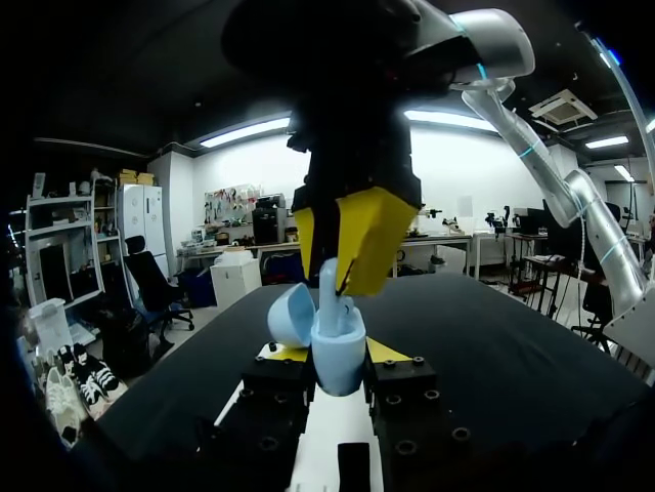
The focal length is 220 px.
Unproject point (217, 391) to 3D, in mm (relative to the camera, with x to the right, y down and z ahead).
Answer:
(-156, 165, 198)

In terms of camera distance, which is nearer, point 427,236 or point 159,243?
point 427,236

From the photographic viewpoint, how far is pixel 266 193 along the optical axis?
3058 mm

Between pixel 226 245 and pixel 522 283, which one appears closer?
pixel 522 283

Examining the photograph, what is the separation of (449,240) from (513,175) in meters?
2.284

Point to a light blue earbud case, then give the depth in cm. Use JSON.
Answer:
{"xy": [340, 362], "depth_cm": 8.3}

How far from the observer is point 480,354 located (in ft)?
0.772

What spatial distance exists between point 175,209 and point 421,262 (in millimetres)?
4002

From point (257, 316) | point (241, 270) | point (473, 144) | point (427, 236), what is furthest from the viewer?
point (473, 144)

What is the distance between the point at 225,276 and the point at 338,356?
90.77 inches

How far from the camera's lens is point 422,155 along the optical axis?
2.824 meters

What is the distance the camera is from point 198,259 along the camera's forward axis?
10.045ft

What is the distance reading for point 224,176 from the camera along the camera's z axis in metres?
3.062

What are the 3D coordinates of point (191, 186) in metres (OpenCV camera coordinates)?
(-2.743, -1.314, 3.080)

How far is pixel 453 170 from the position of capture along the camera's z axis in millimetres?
2802

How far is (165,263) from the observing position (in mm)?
2550

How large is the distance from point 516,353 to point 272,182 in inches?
132.65

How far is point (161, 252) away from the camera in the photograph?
2477 mm
